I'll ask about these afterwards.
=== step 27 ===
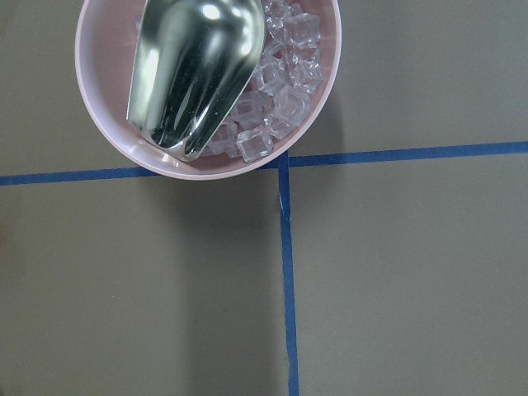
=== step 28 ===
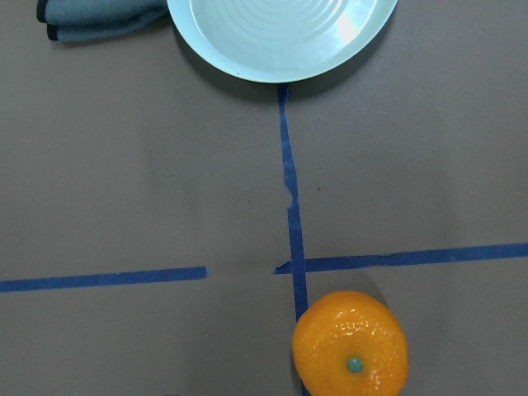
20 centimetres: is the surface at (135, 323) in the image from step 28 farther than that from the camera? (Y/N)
Y
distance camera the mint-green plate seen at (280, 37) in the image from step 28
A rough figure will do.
31 centimetres
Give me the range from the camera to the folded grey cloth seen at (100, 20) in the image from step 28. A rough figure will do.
33 centimetres
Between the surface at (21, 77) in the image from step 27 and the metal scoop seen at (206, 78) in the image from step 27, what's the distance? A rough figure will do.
25 centimetres
